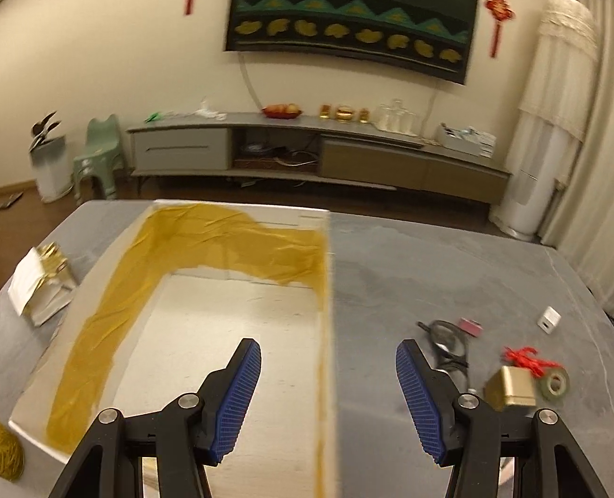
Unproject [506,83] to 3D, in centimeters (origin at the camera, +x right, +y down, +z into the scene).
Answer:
(131.9, -117.5, 138.5)

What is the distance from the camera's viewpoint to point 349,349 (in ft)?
1.045

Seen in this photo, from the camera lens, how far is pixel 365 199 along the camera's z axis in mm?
1688

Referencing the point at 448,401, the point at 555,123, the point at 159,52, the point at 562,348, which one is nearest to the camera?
the point at 448,401

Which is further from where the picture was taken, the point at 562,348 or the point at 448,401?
the point at 562,348

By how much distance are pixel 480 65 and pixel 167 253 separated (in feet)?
6.676

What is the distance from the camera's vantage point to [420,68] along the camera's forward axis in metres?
1.356

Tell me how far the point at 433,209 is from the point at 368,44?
1.083 metres

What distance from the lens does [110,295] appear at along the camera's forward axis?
24.8 centimetres

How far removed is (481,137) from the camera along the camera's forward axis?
1570 millimetres

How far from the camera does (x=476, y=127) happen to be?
1.607 m

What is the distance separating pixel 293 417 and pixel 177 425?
8.51 inches

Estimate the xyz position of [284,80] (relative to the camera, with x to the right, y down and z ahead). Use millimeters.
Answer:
(-150, -1012, 1522)

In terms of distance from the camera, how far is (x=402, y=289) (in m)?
0.414

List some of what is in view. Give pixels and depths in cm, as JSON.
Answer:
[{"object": "white box", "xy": [234, 327], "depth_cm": 33.2}]

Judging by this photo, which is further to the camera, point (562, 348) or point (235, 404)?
point (562, 348)

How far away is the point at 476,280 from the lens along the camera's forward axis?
1.461ft

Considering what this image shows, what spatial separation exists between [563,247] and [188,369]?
7.134 ft
